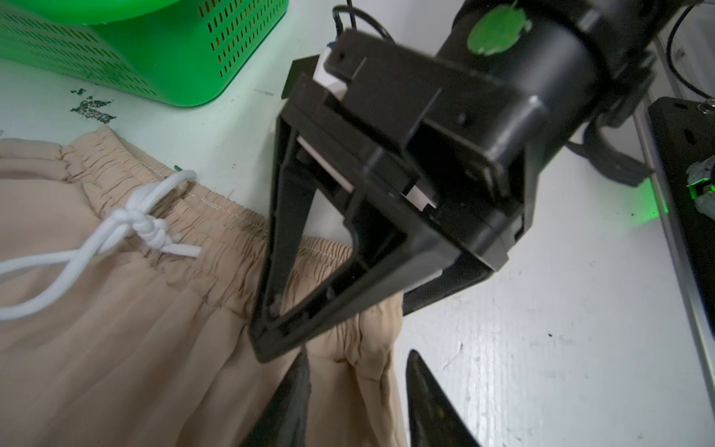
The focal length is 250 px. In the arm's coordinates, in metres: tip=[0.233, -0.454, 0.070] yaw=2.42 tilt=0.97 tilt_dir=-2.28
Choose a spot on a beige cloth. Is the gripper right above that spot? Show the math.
Beige cloth: pixel (132, 365)
Spot straight below the gripper: (355, 364)
Offset right in the image ≈ -0.112 m
Offset up in the image ≈ 0.001 m
Image right, in the arm's axes = (cos(yaw), sin(yaw)) = (cos(2.42), sin(2.42)) = (-0.751, 0.661)
Image up, in the arm's axes = (-sin(yaw), cos(yaw)) = (-0.661, -0.751)
Move = offset right · image right + offset up · image up = -0.112 · (-0.751, 0.661) + 0.001 · (-0.661, -0.751) = (0.083, -0.075) m
New position = tip + move = (0.233, -0.454) + (0.083, -0.075) = (0.316, -0.529) m
Distance to move = √(0.083² + (-0.075)²) = 0.112 m
Lined up (within 0.02 m)? 0.112 ≥ 0.02, so no
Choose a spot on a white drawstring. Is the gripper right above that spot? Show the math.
White drawstring: pixel (127, 218)
Spot straight below the gripper: (355, 364)
Offset right in the image ≈ -0.111 m
Offset up in the image ≈ 0.061 m
Image right, in the arm's axes = (cos(yaw), sin(yaw)) = (cos(2.42), sin(2.42)) = (-0.751, 0.661)
Image up, in the arm's axes = (-sin(yaw), cos(yaw)) = (-0.661, -0.751)
Move = offset right · image right + offset up · image up = -0.111 · (-0.751, 0.661) + 0.061 · (-0.661, -0.751) = (0.043, -0.119) m
New position = tip + move = (0.233, -0.454) + (0.043, -0.119) = (0.276, -0.573) m
Distance to move = √(0.043² + (-0.119)²) = 0.127 m
Lined up (within 0.02 m)? 0.127 ≥ 0.02, so no
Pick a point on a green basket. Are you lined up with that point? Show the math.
Green basket: pixel (169, 54)
Spot straight below the gripper: (355, 364)
Offset right in the image ≈ -0.133 m
Offset up in the image ≈ 0.187 m
Image right, in the arm's axes = (cos(yaw), sin(yaw)) = (cos(2.42), sin(2.42)) = (-0.751, 0.661)
Image up, in the arm's axes = (-sin(yaw), cos(yaw)) = (-0.661, -0.751)
Move = offset right · image right + offset up · image up = -0.133 · (-0.751, 0.661) + 0.187 · (-0.661, -0.751) = (-0.024, -0.228) m
New position = tip + move = (0.233, -0.454) + (-0.024, -0.228) = (0.209, -0.682) m
Distance to move = √((-0.024)² + (-0.228)²) = 0.229 m
Lined up (within 0.02 m)? 0.229 ≥ 0.02, so no
